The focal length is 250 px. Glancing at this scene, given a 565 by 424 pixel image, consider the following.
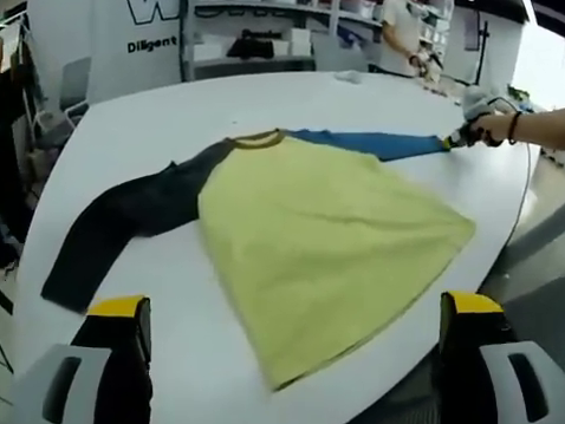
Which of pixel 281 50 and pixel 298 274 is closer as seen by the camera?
pixel 298 274

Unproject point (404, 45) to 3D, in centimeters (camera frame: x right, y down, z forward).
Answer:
(85.8, -115.4, 131.9)

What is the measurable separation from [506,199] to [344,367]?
0.500 metres

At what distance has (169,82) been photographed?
216.7 cm

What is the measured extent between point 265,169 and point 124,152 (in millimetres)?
321

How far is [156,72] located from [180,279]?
2591 mm

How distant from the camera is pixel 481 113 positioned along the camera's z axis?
37.9 centimetres

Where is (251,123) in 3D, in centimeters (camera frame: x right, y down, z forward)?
(-7.7, -21.3, 57.7)

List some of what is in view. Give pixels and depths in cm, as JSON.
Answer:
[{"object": "white oval table", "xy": [135, 128], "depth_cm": 55.7}]

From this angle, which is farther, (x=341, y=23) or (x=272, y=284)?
(x=341, y=23)

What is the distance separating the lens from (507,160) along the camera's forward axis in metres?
0.548

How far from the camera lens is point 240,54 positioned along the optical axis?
193.4 centimetres

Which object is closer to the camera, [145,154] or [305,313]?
[305,313]

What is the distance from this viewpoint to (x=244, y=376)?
7.12 inches

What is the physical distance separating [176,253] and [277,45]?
2405 mm

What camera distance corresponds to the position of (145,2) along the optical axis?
1.503 metres

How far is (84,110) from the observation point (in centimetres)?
131.0

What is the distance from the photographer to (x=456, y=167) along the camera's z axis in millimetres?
476
